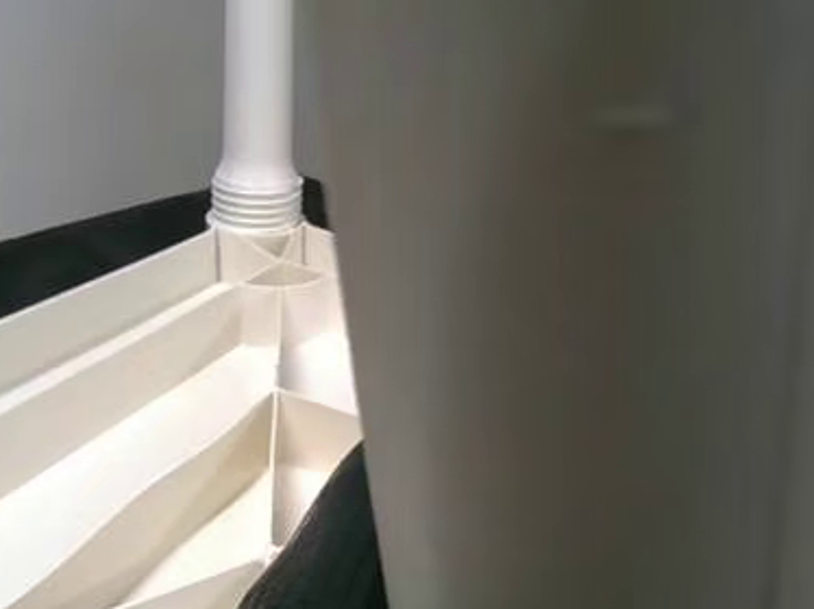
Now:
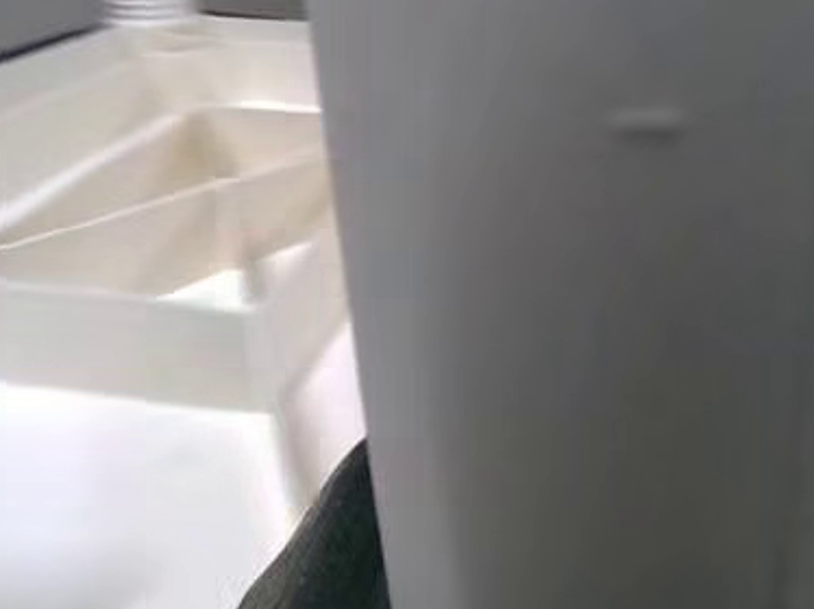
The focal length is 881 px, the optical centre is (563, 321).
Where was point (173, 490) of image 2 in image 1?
out of view
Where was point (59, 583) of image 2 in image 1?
out of view
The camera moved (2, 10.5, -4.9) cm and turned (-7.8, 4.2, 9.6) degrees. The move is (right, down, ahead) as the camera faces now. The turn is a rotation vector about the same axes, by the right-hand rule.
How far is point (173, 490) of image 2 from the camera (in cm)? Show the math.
Match in image 1: out of view, so can't triangulate
Depth by eye ≈ 18.9 cm
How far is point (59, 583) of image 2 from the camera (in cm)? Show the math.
Match in image 1: out of view, so can't triangulate
Depth by eye ≈ 16.1 cm
